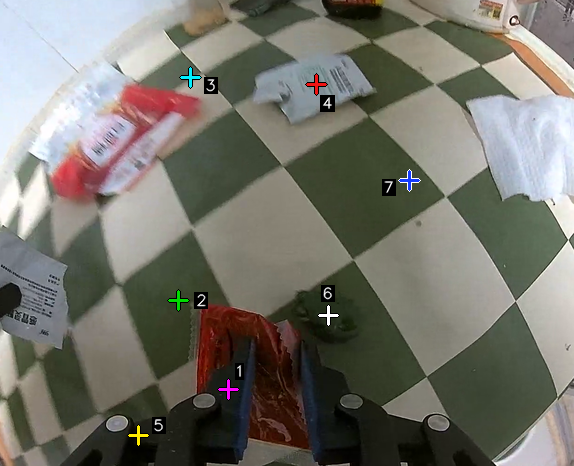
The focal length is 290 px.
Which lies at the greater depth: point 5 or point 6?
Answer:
point 6
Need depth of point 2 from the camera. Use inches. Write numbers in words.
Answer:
seven inches
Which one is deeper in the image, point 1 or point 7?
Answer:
point 7
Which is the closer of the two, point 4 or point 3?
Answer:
point 4
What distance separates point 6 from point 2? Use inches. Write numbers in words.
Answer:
four inches
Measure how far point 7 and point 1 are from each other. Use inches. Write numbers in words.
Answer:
six inches
